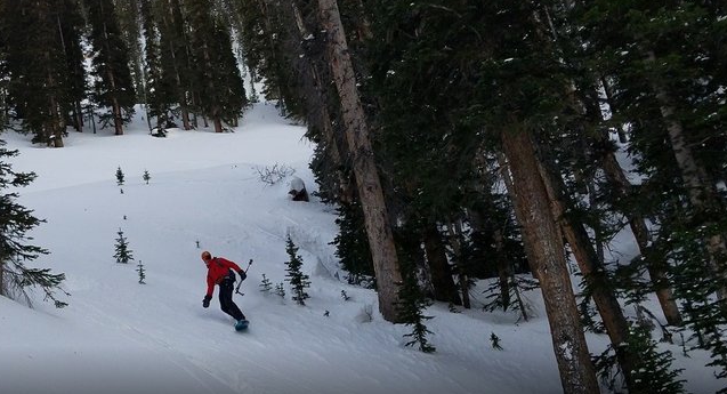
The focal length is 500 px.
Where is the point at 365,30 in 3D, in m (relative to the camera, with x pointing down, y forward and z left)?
(-4.89, 15.01, -0.05)

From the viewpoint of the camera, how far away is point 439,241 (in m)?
16.1

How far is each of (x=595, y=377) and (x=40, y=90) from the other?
3951cm

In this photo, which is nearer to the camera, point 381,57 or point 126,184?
point 381,57

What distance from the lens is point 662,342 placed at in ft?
46.1

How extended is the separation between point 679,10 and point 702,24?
98cm

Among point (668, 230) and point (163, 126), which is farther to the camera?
point (163, 126)

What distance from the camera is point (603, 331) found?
14528 millimetres

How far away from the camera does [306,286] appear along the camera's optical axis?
1377 cm

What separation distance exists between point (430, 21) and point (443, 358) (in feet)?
21.0

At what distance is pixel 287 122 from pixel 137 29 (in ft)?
113

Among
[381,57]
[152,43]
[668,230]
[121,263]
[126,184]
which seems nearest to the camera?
[668,230]

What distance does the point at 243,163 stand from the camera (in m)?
30.8

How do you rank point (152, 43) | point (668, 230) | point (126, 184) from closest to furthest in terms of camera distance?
point (668, 230), point (126, 184), point (152, 43)

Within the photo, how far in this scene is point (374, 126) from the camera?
44.0 feet

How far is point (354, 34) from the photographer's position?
16030 millimetres

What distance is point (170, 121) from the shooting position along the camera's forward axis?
151 feet

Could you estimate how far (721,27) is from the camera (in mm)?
6703

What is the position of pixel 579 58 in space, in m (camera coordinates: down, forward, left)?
(-2.10, 7.91, -3.27)

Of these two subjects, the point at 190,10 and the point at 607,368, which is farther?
the point at 190,10

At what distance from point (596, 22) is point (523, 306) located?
29.4ft

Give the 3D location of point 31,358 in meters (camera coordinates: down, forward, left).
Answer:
(2.09, 6.27, 4.33)

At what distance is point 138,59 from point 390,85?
219 ft
